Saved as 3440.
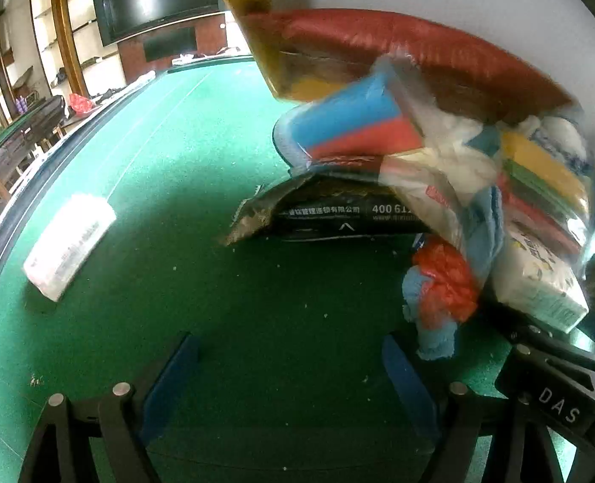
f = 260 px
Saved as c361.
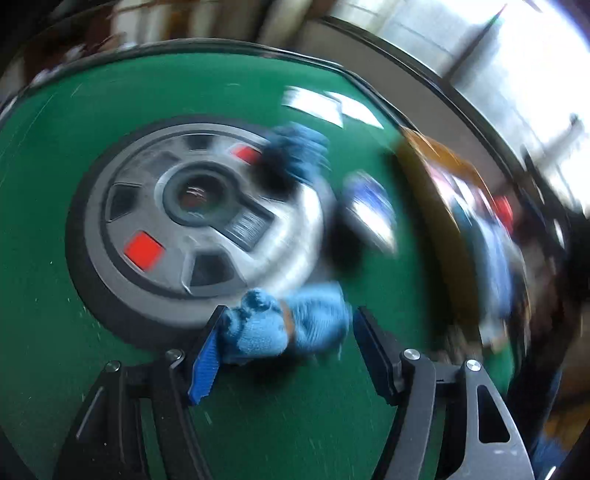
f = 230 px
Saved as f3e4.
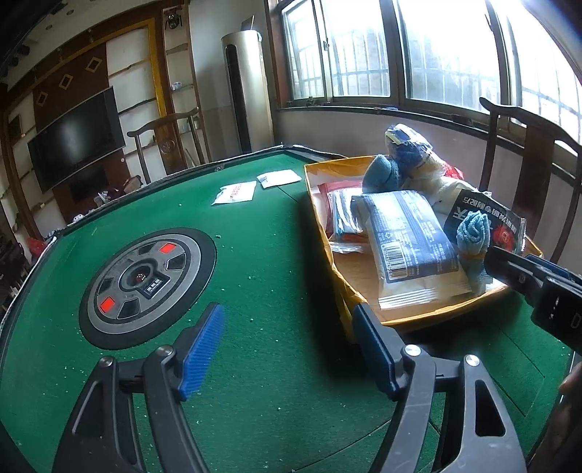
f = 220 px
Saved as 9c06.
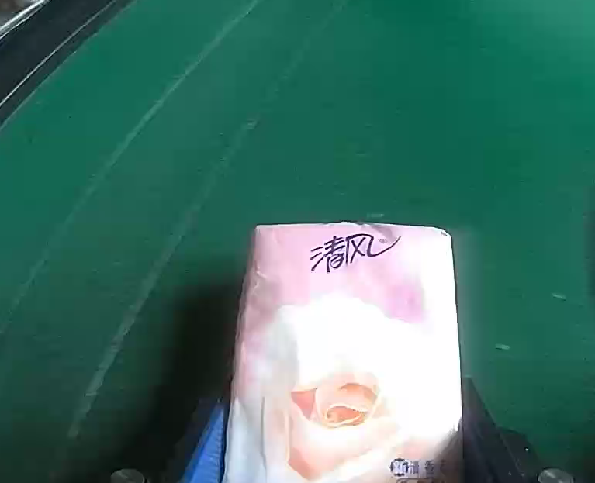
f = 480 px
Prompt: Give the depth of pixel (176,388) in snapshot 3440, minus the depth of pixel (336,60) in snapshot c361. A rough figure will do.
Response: -1080 millimetres

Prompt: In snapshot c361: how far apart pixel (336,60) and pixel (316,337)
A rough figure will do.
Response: 1760 millimetres

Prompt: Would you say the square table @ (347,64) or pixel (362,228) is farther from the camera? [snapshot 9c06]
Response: The square table @ (347,64)

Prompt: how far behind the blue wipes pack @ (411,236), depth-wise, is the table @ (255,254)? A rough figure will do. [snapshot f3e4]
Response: 91 millimetres

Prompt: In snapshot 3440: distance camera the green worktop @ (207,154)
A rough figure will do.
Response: 214 millimetres

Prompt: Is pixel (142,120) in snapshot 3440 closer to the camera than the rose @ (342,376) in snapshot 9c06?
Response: No

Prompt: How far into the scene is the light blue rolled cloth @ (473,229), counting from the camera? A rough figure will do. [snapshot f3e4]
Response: 130 millimetres

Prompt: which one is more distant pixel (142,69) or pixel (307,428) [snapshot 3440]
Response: Pixel (142,69)

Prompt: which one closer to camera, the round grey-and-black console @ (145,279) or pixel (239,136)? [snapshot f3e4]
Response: The round grey-and-black console @ (145,279)

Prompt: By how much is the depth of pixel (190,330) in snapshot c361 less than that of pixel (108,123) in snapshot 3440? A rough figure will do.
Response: 180 millimetres

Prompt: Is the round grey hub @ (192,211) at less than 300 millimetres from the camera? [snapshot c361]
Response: Yes

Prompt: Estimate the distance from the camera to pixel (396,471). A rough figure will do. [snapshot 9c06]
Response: 88 millimetres

